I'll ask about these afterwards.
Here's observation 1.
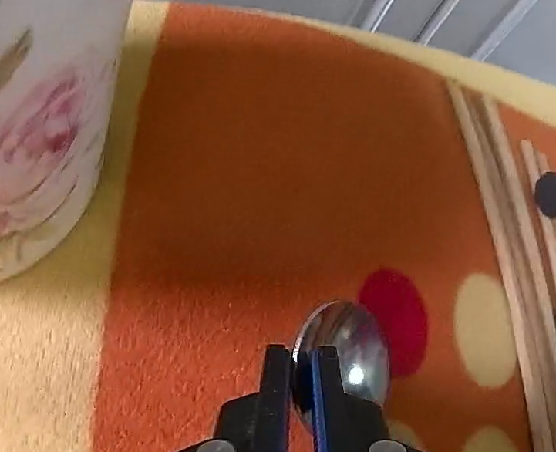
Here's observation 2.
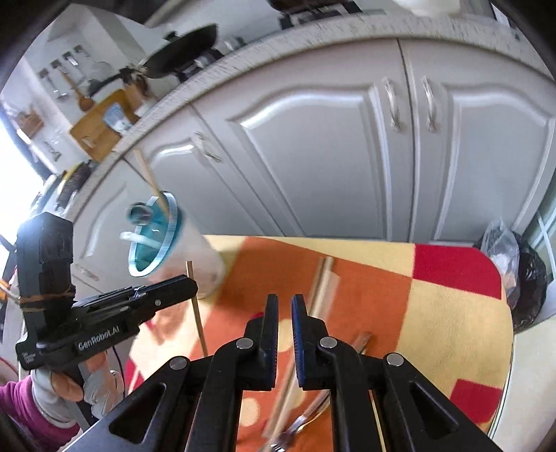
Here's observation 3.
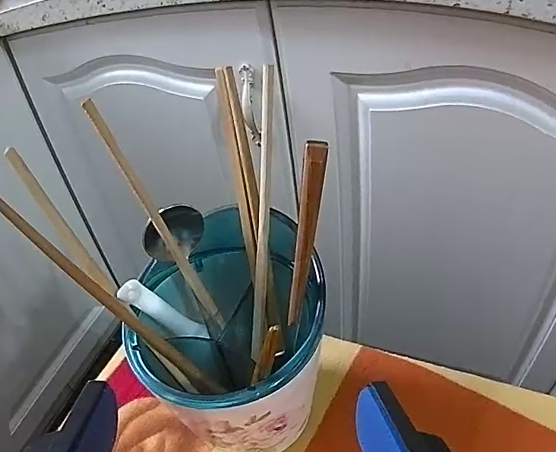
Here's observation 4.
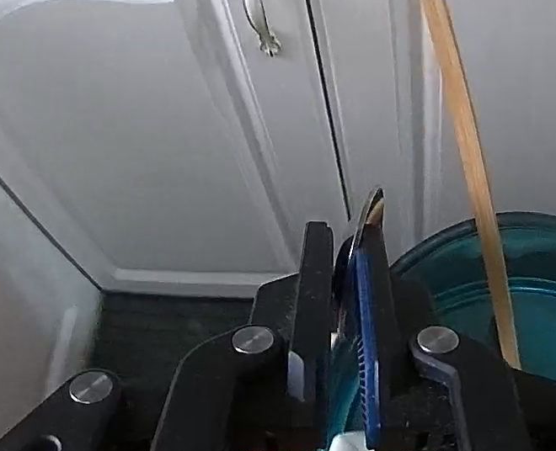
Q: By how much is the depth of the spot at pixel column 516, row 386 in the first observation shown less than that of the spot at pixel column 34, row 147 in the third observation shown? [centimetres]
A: 56.4 cm.
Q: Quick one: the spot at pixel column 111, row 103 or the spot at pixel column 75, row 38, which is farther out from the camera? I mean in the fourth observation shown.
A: The spot at pixel column 111, row 103.
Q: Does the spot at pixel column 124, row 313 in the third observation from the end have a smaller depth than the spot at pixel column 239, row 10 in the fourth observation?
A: Yes.
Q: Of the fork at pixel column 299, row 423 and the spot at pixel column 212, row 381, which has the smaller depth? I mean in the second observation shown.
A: The spot at pixel column 212, row 381.
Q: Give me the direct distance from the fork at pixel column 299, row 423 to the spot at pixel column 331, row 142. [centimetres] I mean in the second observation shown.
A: About 47.6 cm.
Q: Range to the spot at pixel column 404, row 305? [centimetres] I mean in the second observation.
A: About 20.1 cm.
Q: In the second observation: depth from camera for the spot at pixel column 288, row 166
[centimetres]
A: About 49.9 cm.
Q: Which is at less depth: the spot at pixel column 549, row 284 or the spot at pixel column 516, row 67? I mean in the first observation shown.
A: The spot at pixel column 549, row 284.
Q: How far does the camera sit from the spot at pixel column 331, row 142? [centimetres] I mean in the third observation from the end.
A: About 40.2 cm.
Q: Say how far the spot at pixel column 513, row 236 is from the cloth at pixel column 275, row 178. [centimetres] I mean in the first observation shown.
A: About 9.9 cm.
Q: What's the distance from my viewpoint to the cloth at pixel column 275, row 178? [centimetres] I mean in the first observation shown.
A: About 16.1 cm.
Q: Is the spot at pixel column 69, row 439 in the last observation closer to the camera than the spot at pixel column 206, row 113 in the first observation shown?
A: Yes.
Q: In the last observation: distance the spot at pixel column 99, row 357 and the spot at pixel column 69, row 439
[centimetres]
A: About 85.0 cm.
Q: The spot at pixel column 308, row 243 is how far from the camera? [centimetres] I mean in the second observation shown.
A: About 30.1 cm.
